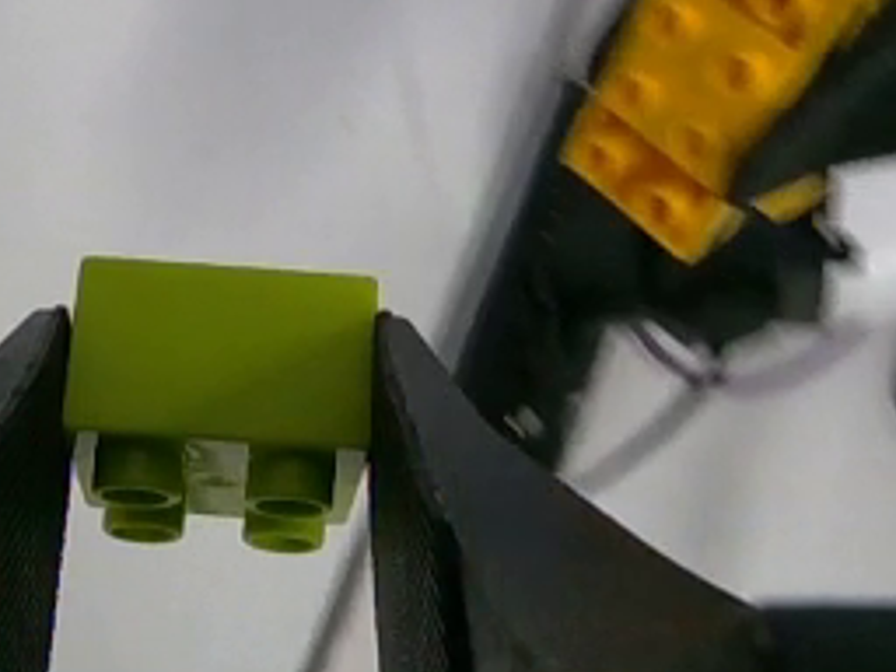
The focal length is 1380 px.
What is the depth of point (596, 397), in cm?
68.4
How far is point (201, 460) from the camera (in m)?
0.14
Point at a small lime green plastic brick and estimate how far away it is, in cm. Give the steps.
Location: (183, 348)
Edges: (215, 439), (227, 268)
Size in pixels = √((227 - 215)² + (439 - 268)²) = 171 px
Actual size ≈ 1.8 cm
Depth = focal length · actual size / size in pixels = 1380 · 1.8 / 171 = 14.5 cm
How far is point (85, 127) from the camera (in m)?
0.48
